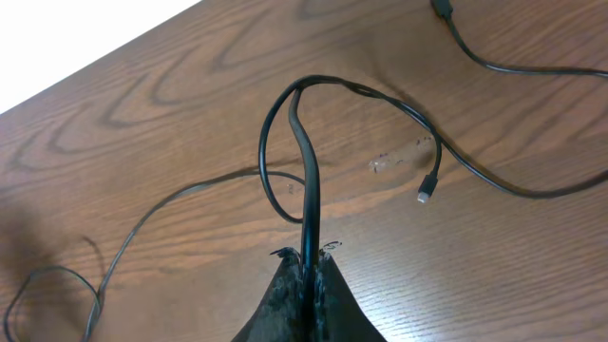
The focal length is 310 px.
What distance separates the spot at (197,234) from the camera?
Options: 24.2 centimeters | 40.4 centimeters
40.4 centimeters
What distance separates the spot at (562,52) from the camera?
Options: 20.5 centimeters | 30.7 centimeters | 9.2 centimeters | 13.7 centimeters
30.7 centimeters
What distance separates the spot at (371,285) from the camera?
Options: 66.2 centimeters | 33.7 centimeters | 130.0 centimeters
33.7 centimeters
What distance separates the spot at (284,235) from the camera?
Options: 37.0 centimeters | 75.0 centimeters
37.0 centimeters
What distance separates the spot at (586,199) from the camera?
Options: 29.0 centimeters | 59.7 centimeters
29.0 centimeters
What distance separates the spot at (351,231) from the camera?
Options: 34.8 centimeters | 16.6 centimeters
34.8 centimeters
